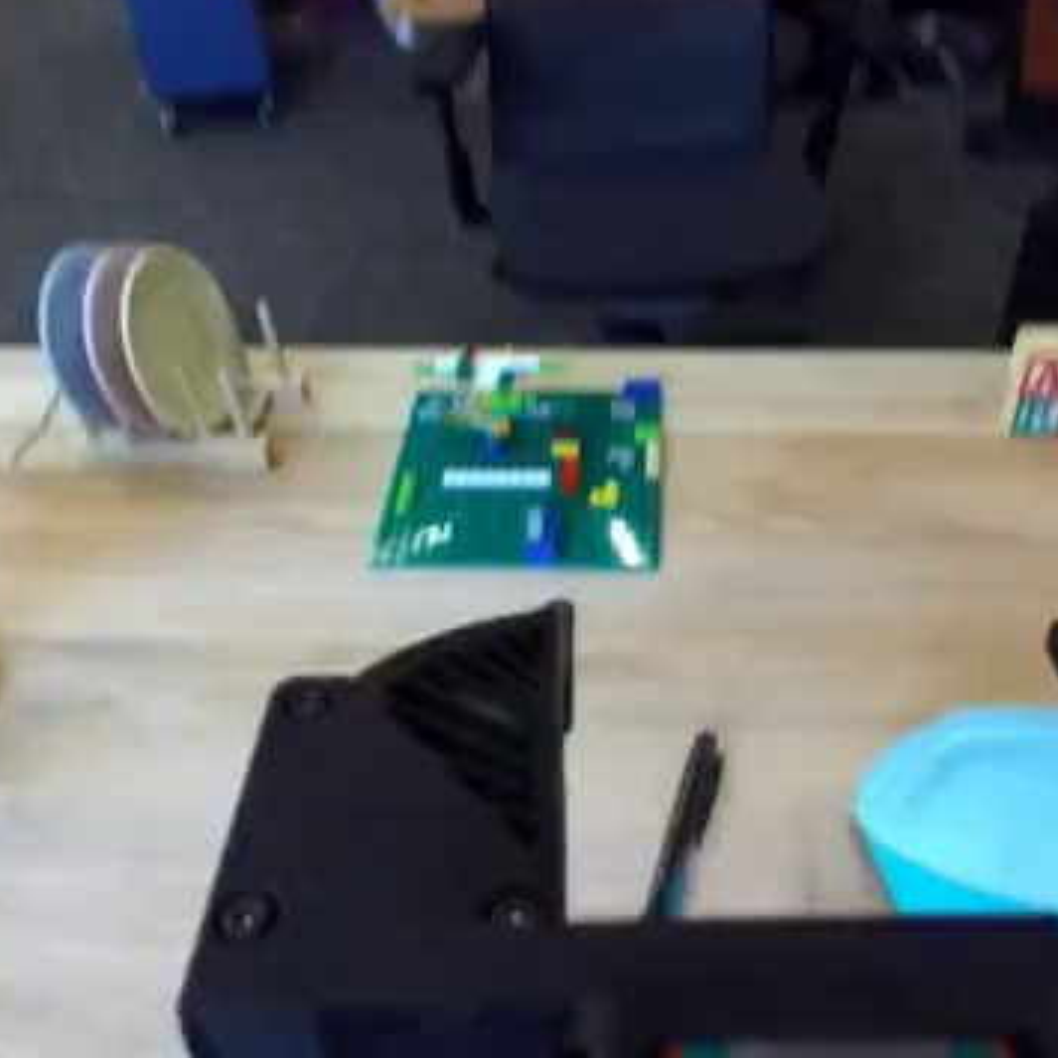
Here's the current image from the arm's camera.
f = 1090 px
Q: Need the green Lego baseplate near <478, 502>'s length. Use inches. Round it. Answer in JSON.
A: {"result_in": 6}
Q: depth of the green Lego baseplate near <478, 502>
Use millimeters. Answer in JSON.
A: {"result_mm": 633}
